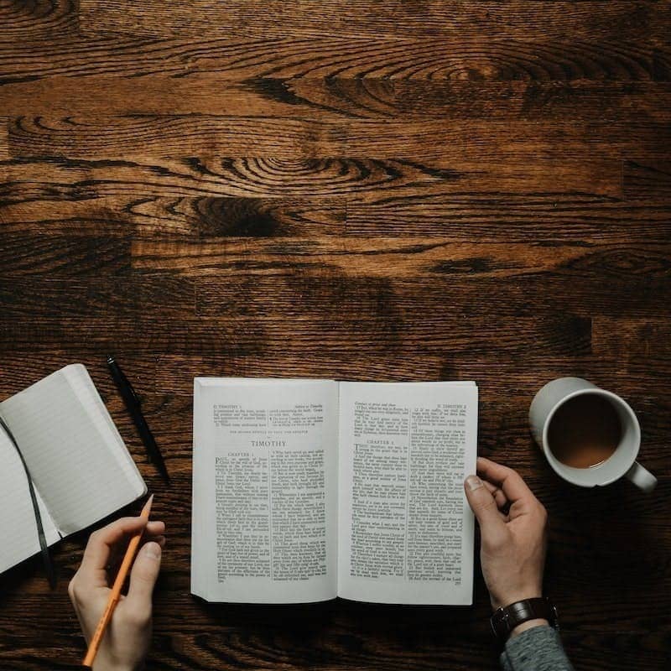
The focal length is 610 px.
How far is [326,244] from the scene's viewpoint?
0.87 meters

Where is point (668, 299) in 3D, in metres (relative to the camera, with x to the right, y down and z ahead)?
(0.48, -0.05, 0.87)

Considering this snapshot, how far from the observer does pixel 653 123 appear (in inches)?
34.7

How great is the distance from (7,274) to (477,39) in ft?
2.49

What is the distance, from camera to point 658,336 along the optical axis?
0.87 meters

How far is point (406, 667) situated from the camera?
0.84 metres

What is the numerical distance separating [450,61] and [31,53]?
23.9 inches

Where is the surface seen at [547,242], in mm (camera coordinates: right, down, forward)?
(303, -133, 870)

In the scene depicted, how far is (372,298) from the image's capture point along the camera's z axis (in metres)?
0.86

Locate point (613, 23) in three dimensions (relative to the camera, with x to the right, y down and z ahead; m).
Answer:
(0.40, -0.45, 0.88)

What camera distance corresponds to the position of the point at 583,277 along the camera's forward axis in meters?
0.87

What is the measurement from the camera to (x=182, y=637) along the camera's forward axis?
85 centimetres

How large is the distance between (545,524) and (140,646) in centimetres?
52

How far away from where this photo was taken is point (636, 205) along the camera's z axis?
2.87ft

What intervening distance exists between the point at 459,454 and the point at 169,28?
2.40ft

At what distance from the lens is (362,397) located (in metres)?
0.84

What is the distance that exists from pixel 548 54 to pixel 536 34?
33 mm

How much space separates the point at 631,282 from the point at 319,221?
0.46 m
